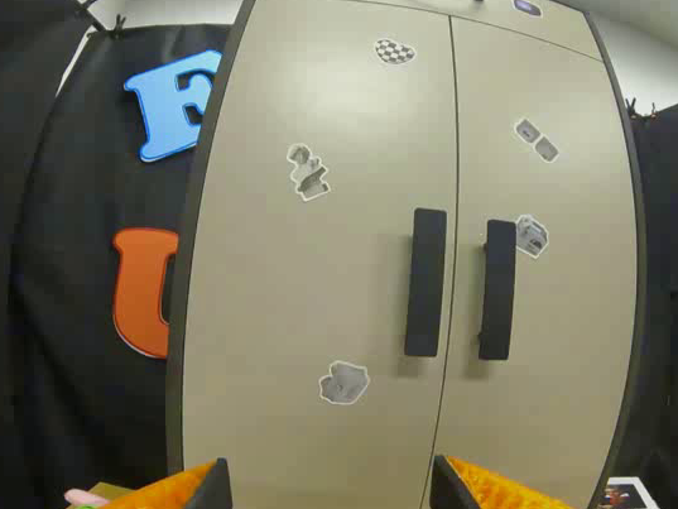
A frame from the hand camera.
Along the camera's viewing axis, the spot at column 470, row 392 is 13.9 in out.
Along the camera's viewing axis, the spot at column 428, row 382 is 13.8 in out.
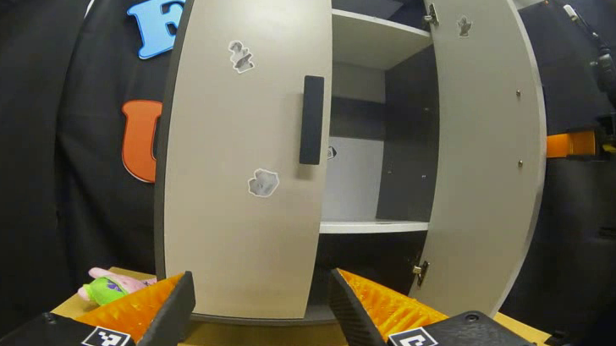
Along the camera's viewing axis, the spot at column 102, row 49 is 24.1 in out.
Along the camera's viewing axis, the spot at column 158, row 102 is 27.3 in out.
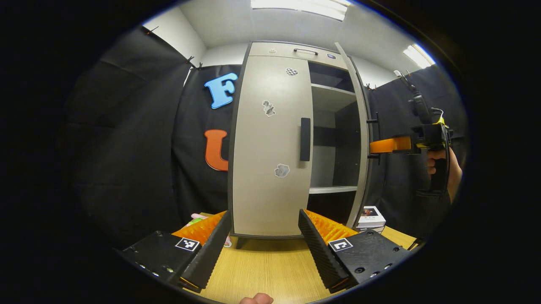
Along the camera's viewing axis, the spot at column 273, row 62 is 15.6 in out.
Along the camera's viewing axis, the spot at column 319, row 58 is 16.0 in out.
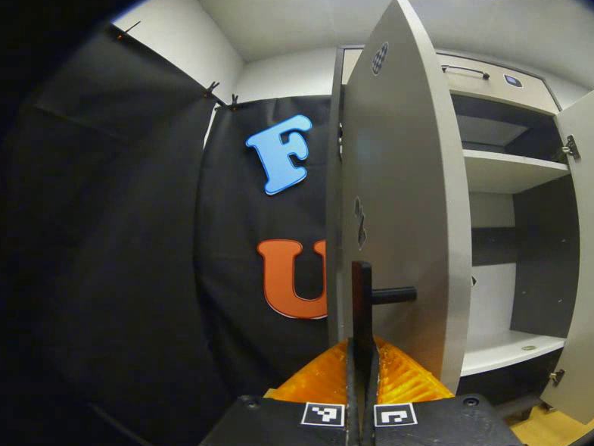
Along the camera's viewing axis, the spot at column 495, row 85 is 10.5 in out.
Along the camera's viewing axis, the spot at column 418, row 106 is 4.9 in out.
